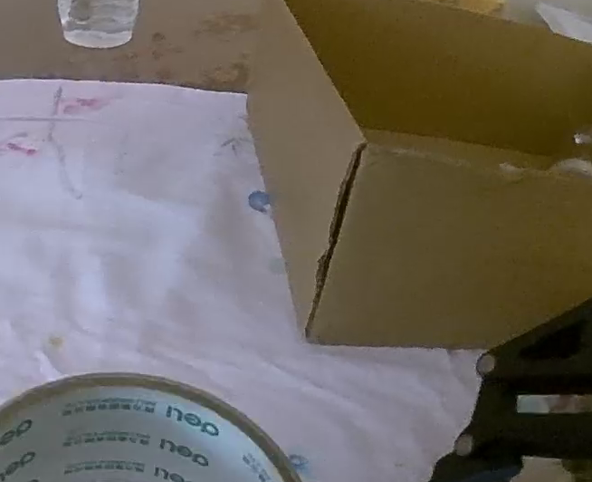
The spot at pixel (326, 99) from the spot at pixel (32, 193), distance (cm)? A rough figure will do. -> 17cm
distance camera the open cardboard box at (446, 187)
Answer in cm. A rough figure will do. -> 26cm
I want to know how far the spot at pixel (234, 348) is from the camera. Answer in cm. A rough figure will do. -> 30cm
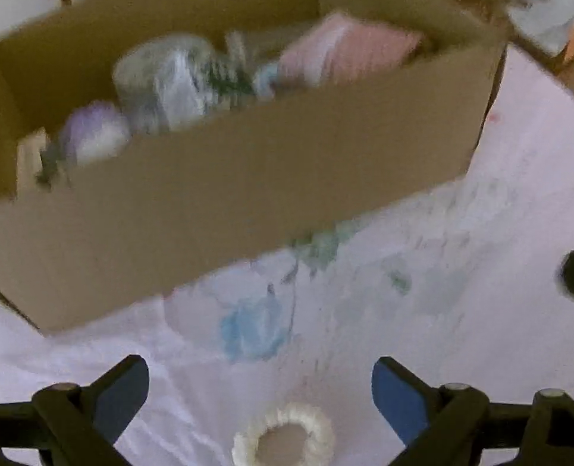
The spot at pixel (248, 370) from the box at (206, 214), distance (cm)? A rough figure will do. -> 8cm
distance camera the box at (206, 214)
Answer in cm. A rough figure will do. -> 20cm
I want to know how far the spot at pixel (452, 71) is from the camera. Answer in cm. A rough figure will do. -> 20cm
